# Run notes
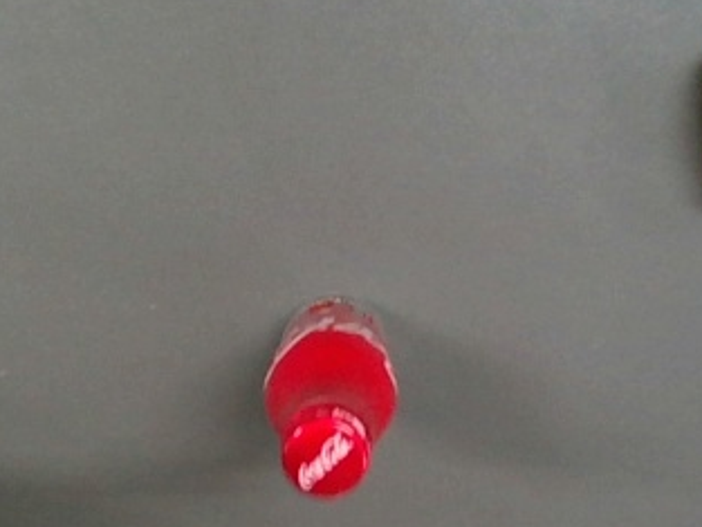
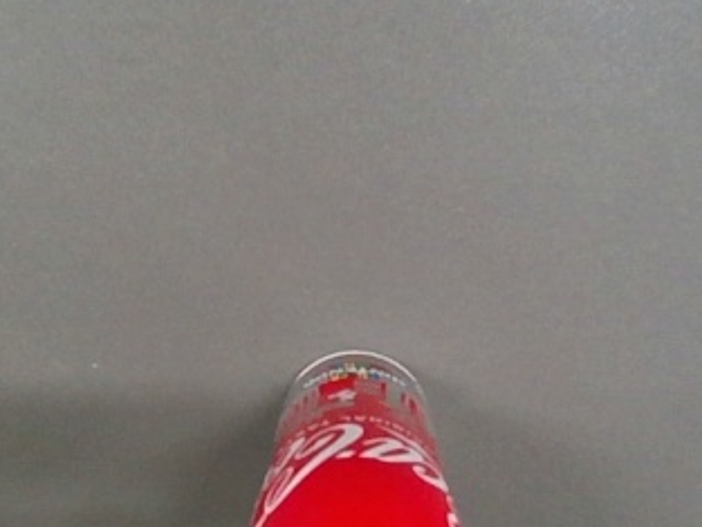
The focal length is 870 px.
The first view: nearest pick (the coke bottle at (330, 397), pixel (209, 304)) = the coke bottle at (330, 397)
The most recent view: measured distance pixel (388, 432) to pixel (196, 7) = 15 cm
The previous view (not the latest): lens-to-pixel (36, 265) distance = 44 cm
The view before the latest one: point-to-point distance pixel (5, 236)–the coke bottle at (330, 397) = 23 cm
